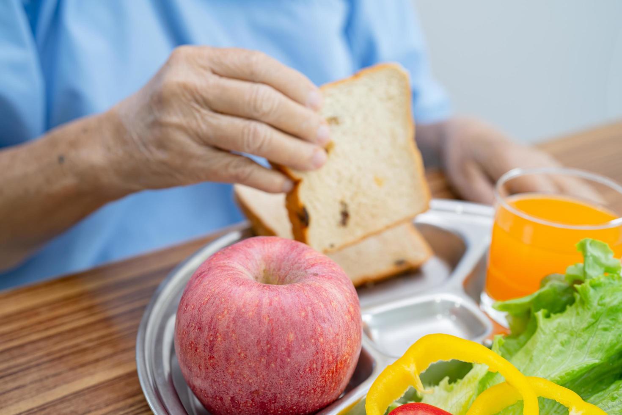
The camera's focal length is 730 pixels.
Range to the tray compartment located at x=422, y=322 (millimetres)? Approximately 370 mm
